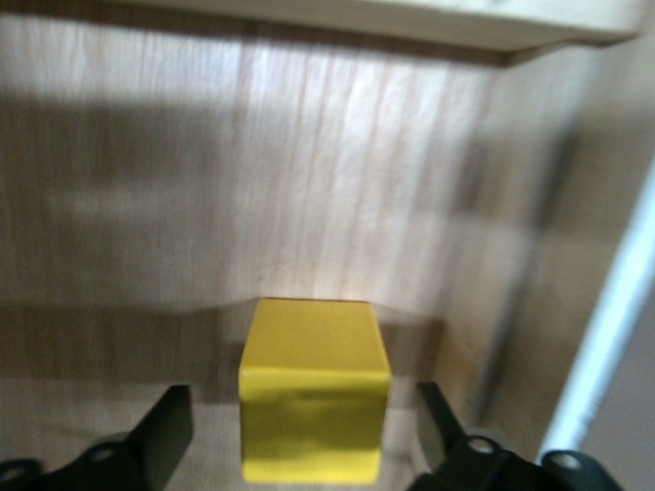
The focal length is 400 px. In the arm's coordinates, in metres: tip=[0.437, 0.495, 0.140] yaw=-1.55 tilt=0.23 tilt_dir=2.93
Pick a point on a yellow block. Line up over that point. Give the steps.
Yellow block: pixel (314, 373)
Where the gripper would land: (304, 391)
Gap right in the image ≈ 0.007 m
Gap up in the image ≈ 0.028 m
Image right, in the arm's axes = (cos(yaw), sin(yaw)) = (cos(-1.55), sin(-1.55)) = (0.021, -1.000)
Image up, in the arm's axes = (-sin(yaw), cos(yaw)) = (1.000, 0.021)
Move = gap right × image right + gap up × image up = 0.007 × (0.021, -1.000) + 0.028 × (1.000, 0.021) = (0.028, -0.006) m
Target = tip + move = (0.437, 0.495) + (0.028, -0.006) = (0.465, 0.489) m
Distance to move = √(0.028² + (-0.006)²) = 0.029 m
Lined up before the move (within 0.02 m)? 0.029 ≥ 0.02, so no
